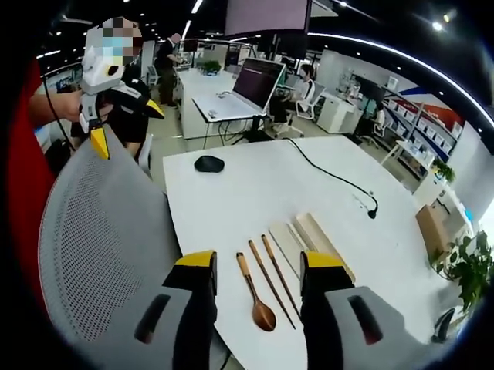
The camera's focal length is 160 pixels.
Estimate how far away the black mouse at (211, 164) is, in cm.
52.3
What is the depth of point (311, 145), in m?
0.818
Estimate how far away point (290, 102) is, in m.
2.215
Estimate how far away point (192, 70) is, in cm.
336.7
